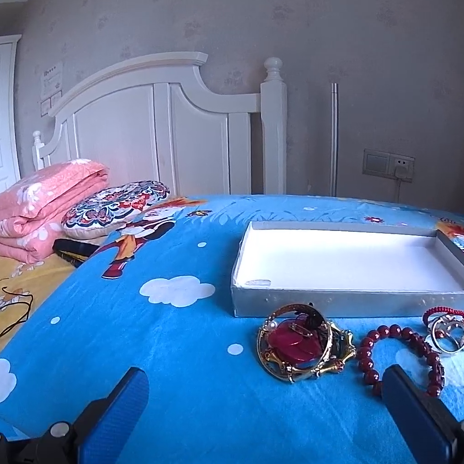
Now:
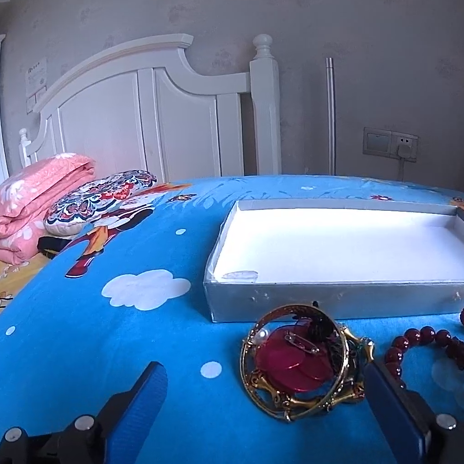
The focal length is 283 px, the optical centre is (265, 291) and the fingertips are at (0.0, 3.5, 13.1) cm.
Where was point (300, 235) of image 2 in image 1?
[302, 252]
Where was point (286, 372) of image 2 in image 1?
[289, 348]
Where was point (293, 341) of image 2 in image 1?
[295, 328]
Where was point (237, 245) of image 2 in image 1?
[253, 258]
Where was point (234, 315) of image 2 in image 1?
[252, 312]
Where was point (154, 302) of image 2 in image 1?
[186, 301]
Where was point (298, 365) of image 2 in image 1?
[297, 344]
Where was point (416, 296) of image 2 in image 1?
[388, 302]
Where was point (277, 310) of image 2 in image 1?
[284, 307]
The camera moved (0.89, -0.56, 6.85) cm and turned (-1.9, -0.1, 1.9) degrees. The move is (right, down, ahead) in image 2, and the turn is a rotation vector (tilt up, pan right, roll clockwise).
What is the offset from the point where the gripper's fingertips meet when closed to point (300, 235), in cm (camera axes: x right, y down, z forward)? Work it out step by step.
Same point in image 1: (302, 252)
Lens distortion: small
Corrected for the turn = (302, 252) rotated by (1.9, 0.1, -1.9) degrees = (301, 241)
Parallax in y = 241 - 235 = 6 px, too small to triangulate
Depth by eye: about 28.6 cm
Right of the camera = (x - centre x) * depth / focal length = (300 - 265) * 28.6 / 283 = 3.5 cm
Down from the camera = (y - centre y) * depth / focal length = (235 - 291) * 28.6 / 283 = -5.7 cm
Offset = (right, down, depth) - fingertips = (3.5, -5.7, 28.6) - (0.0, 3.5, 13.1) = (3.5, -9.2, 15.5) cm
Is that point where the fingertips would close? no
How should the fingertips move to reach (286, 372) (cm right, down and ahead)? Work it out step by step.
Same point in image 1: (289, 348)
Lens distortion: small
Corrected for the turn = (289, 348) rotated by (1.9, 0.1, -1.9) degrees = (291, 337)
Parallax in y = 337 - 372 = -35 px
Pixels from centre = 337 - 291 = 46 px
Depth = (focal length * move down - pixels from centre * move ahead) / parallax = (283 * (-0.56) - 46 * 6.85) / (-35) = (-158.48 - 315.1) / (-35) = -473.58 / (-35) = 13.5 cm
Right of the camera = (x - centre x) * depth / focal length = (286 - 265) * 13.5 / 283 = 1.0 cm
Down from the camera = (y - centre y) * depth / focal length = (372 - 291) * 13.5 / 283 = 3.9 cm
Offset = (right, down, depth) - fingertips = (1.0, 3.9, 13.5) - (0.0, 3.5, 13.1) = (1.0, 0.4, 0.4) cm
Is that point where the fingertips would close? yes
